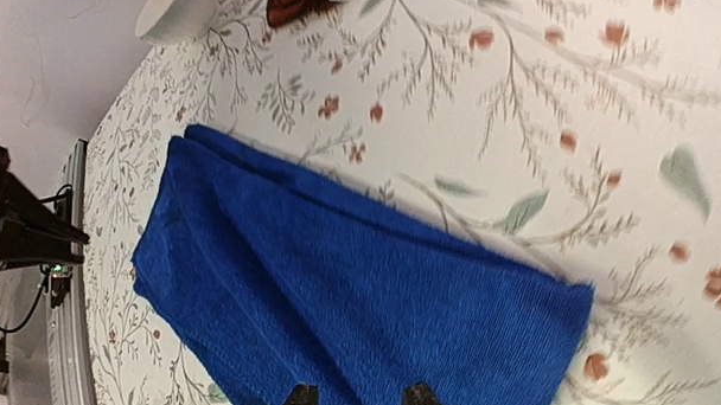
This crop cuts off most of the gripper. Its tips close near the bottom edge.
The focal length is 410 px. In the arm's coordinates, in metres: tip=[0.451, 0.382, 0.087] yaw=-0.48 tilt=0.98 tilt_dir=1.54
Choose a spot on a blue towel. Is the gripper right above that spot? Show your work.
Blue towel: at (289, 278)
Going straight down, the gripper lands at: (458, 377)
Error right in the picture ≈ -0.089 m
Error up in the picture ≈ 0.054 m
Picture right, in the arm's axes = (cos(yaw), sin(yaw)) = (cos(-0.48), sin(-0.48)) = (0.887, -0.462)
Picture up, in the arm's axes = (-sin(yaw), cos(yaw)) = (0.462, 0.887)
Move = error right × picture right + error up × picture up = -0.089 × (0.887, -0.462) + 0.054 × (0.462, 0.887) = (-0.054, 0.089) m
Goal = tip + move = (0.451, 0.382) + (-0.054, 0.089) = (0.397, 0.471) m
Length of the move = √((-0.054)² + 0.089²) = 0.104 m
Lined up (within 0.02 m)? 0.104 ≥ 0.02, so no
